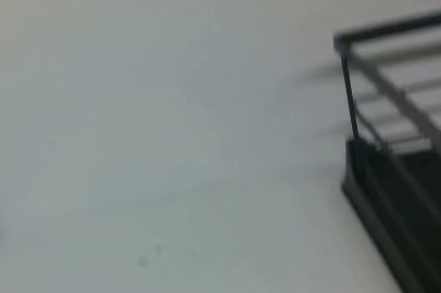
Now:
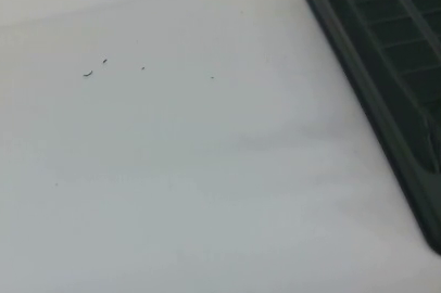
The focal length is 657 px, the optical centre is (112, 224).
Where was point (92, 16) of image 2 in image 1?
[146, 207]
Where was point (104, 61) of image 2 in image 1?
[157, 247]
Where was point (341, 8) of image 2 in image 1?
[378, 206]
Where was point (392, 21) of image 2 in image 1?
[428, 219]
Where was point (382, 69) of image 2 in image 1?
[422, 267]
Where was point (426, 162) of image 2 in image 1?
out of view
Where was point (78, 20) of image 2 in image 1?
[133, 210]
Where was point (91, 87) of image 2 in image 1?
[146, 274]
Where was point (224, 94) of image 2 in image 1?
[271, 284]
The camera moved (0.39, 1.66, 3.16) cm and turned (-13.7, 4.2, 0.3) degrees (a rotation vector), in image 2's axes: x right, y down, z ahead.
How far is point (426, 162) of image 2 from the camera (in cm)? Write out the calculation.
In image 1: out of view, so can't triangulate
Depth ~ 32.9 cm
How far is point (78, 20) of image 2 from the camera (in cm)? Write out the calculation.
In image 1: (133, 210)
Lens distortion: small
With the camera's turn undone = (133, 210) rotated by (13.7, -4.2, -0.3) degrees = (84, 49)
Disparity in y = 49 - 20 = 29 px
Pixels from centre = 49 - 224 = -175 px
Depth = (focal length * move down - pixels from centre * move ahead) / disparity = (657 * 1.66 - (-175) * 3.16) / 29 = (1090.62 - (-553)) / 29 = 1643.62 / 29 = 56.7 cm
